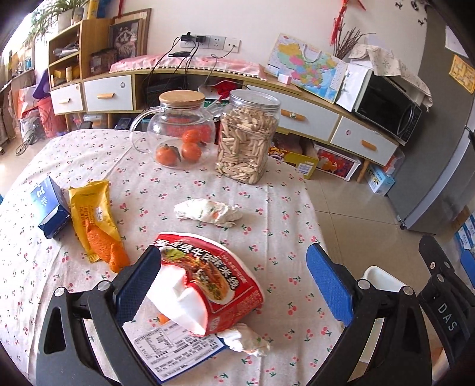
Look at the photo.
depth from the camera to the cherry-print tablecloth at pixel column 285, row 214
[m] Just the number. 0.296
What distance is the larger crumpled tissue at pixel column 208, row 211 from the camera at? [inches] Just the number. 9.5
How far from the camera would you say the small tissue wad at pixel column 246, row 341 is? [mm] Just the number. 131
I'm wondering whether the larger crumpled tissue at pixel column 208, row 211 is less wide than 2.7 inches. Yes
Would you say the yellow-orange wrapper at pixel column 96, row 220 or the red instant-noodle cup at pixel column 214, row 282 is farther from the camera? yellow-orange wrapper
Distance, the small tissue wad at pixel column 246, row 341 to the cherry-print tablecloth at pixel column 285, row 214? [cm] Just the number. 21.0
